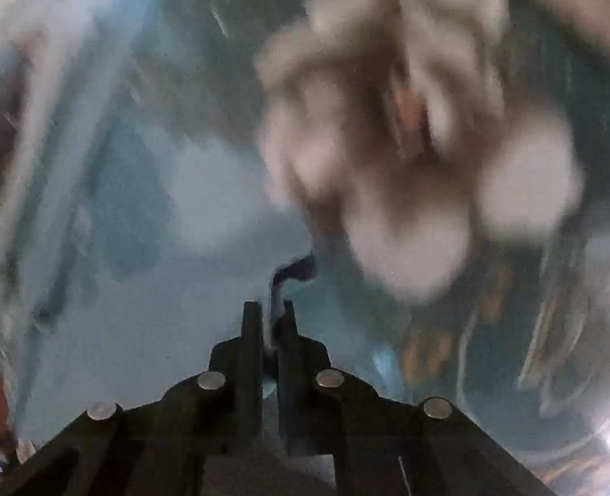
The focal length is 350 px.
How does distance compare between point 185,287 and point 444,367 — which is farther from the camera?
point 185,287

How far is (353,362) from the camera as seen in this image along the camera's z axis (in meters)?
0.150

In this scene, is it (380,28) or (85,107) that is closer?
(380,28)

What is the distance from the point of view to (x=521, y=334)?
0.112 meters

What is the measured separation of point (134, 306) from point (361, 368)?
19.1cm

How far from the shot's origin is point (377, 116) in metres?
0.143

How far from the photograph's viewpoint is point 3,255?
48.3cm

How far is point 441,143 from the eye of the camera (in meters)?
0.128

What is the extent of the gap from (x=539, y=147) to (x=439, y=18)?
0.072 m

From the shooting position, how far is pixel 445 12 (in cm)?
12.2

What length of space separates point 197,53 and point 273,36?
72 millimetres

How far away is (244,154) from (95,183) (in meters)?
0.211

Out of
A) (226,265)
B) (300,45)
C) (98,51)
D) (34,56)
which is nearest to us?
(300,45)

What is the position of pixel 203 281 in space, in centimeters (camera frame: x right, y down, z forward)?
(-6.0, 2.1, 20.3)

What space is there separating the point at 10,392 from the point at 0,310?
0.240m

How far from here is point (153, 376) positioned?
0.236m

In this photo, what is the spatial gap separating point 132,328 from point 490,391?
0.253 meters

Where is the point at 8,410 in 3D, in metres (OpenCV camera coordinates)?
(-0.814, 0.495, 0.648)

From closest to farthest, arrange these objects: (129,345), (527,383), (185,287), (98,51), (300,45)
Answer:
(527,383) < (300,45) < (185,287) < (129,345) < (98,51)

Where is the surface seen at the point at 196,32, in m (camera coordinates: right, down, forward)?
(-0.077, -0.160, 0.216)

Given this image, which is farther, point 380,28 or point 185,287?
point 185,287

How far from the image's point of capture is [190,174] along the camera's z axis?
0.212 metres

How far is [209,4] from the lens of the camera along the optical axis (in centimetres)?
20.9
